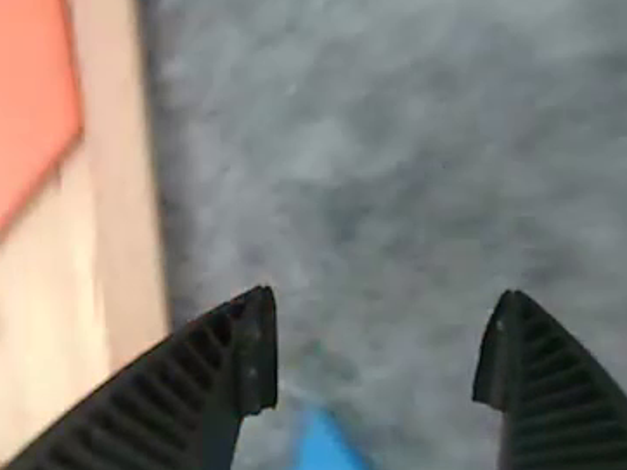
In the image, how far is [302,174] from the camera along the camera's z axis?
0.141m

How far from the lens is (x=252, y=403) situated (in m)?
0.116

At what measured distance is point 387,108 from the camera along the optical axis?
13.9 cm

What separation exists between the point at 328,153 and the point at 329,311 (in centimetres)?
3.0

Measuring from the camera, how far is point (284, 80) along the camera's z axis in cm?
13.6

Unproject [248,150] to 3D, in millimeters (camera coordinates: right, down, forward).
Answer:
(-12, -15, 139)

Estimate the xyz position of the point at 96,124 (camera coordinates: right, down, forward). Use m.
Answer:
(-0.035, -0.018, 0.127)

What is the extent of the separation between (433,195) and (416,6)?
3.4cm

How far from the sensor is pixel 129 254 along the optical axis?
133mm

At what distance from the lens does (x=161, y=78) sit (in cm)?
13.4

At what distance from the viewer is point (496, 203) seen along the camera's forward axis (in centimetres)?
14.5

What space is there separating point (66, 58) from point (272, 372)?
0.194ft

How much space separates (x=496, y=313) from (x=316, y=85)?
0.050 meters

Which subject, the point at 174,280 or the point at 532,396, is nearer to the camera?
the point at 532,396

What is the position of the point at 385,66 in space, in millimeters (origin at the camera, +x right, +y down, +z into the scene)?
(13, -30, 138)

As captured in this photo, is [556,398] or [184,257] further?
[184,257]

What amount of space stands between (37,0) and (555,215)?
0.322ft

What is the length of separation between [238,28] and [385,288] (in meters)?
0.055

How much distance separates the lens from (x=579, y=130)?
0.471 ft

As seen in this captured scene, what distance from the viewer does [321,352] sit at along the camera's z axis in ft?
0.490

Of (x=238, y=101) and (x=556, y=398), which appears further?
(x=238, y=101)
